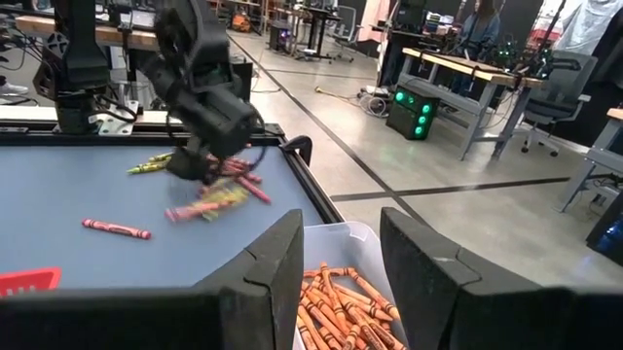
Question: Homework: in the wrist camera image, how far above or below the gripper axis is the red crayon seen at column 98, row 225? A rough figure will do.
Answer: Estimate: 0.14m down.

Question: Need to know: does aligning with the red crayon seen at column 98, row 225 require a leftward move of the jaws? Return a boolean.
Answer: True

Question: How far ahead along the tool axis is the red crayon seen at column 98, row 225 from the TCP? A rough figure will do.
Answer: About 0.24m along the axis.

